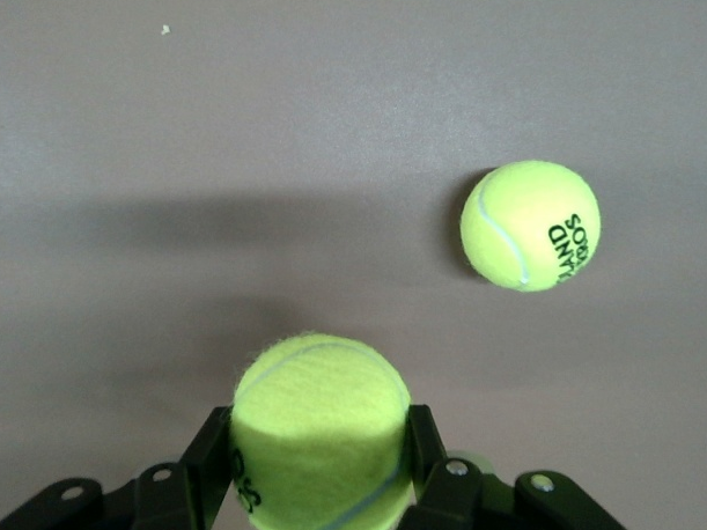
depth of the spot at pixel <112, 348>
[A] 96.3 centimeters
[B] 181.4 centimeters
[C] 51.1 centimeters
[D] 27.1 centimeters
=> [D]
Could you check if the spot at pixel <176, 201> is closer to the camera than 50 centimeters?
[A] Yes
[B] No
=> [A]
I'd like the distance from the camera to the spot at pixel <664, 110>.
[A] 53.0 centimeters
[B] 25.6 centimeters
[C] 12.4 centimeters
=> [B]
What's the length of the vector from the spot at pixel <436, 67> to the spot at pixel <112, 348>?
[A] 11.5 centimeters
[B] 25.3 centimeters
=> [B]
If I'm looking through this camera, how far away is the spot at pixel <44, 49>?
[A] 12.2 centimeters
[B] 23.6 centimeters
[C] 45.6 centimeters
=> [B]
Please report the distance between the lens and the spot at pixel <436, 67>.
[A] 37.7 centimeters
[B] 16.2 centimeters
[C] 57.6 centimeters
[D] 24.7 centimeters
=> [D]
